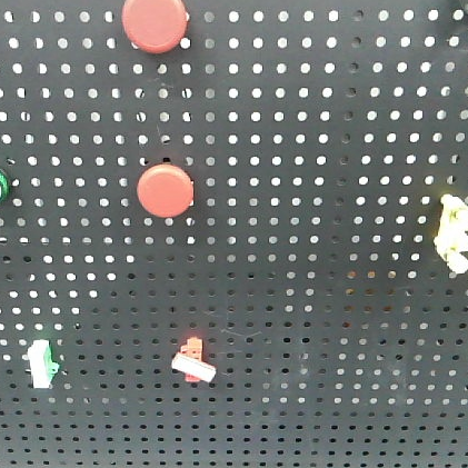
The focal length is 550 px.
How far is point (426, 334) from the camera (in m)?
0.457
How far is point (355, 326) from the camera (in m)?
0.453
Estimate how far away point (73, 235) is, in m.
0.413
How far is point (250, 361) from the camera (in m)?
0.470
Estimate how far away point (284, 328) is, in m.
0.454
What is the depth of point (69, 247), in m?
0.419
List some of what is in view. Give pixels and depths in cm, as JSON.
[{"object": "black perforated pegboard panel", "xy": [116, 241], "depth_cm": 41.7}]
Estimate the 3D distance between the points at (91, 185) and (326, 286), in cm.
19.7
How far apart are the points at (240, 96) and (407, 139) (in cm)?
12.2
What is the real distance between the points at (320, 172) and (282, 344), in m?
0.152
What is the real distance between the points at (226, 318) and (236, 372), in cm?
5.6
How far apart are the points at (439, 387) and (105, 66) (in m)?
0.379
